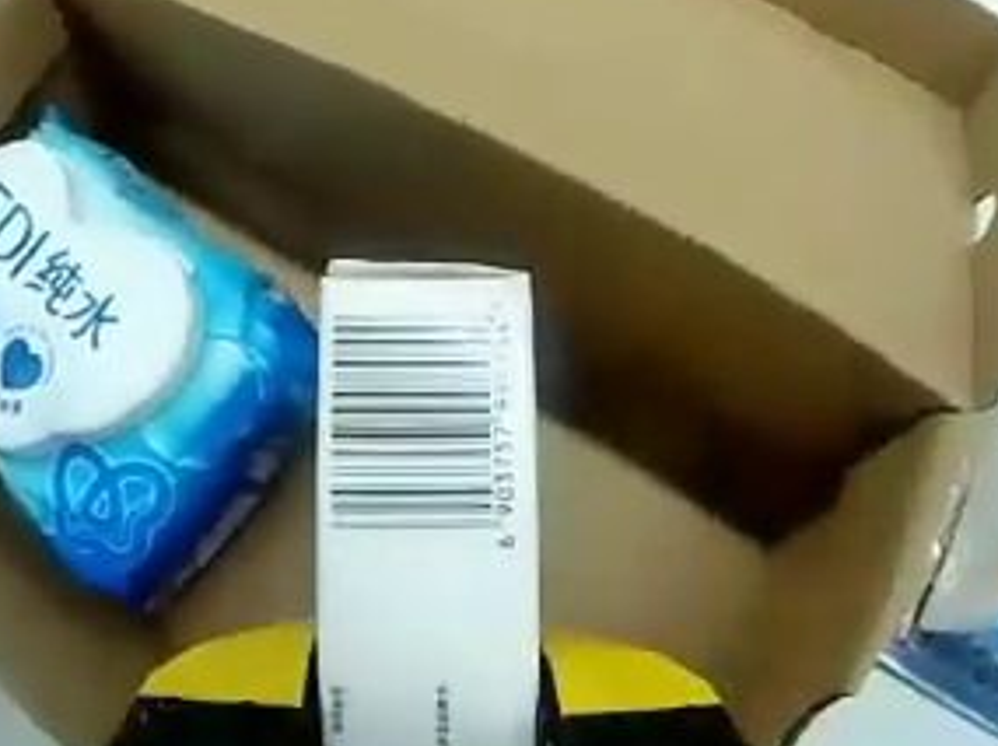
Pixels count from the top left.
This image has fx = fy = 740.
Query: If you moved each item into the custom-cut foam slot meant for the other, which would drop in easily, the wipes pack at (127, 373) or the barcode at (414, 383)?
Result: the barcode
Query: When painting this scene from back to front, would the wipes pack at (127, 373) be painted after the barcode at (414, 383)?
Result: no
Query: Suppose an object were set at the exact midpoint of the wipes pack at (127, 373) and the barcode at (414, 383). Would it show up right of the wipes pack at (127, 373) in the image?
Result: yes
Query: Trading the positions of the barcode at (414, 383) and the wipes pack at (127, 373), which of them, the barcode at (414, 383) or the wipes pack at (127, 373), moves to the left?
Result: the barcode
